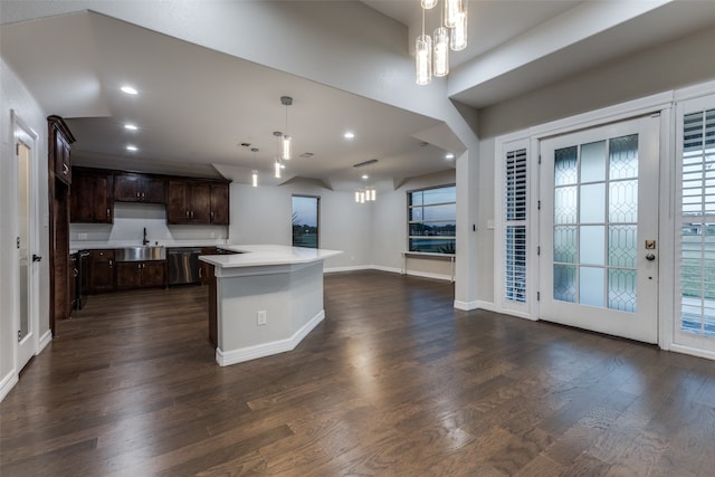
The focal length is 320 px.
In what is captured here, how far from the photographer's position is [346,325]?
3846mm

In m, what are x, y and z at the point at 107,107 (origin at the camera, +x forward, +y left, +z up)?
(3.57, 2.77, 1.45)

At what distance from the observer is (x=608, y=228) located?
3.45 m

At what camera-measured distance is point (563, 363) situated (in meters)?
2.75

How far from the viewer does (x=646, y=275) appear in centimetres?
317

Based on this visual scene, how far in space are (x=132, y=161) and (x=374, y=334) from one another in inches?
237

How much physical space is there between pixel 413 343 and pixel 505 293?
186cm

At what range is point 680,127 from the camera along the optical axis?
2945 millimetres

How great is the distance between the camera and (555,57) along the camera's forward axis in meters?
3.24

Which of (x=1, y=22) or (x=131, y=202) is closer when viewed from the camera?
(x=1, y=22)

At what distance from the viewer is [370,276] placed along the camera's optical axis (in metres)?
8.19

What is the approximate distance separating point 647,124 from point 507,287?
2.30 meters

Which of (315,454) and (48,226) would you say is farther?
(48,226)

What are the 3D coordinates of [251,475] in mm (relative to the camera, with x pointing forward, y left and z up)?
(1497, 492, -1103)

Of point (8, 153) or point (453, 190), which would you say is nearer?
point (8, 153)

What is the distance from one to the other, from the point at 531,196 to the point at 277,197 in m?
5.94

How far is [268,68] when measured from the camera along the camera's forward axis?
9.16ft

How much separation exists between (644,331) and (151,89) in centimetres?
544

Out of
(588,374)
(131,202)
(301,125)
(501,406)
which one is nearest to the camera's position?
(501,406)

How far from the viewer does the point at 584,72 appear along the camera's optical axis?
353 centimetres

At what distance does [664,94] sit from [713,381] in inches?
98.6

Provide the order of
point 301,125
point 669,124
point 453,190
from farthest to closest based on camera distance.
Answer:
point 453,190 > point 301,125 > point 669,124

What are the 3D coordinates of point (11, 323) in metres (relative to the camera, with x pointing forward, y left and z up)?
(2.38, 2.56, -0.63)
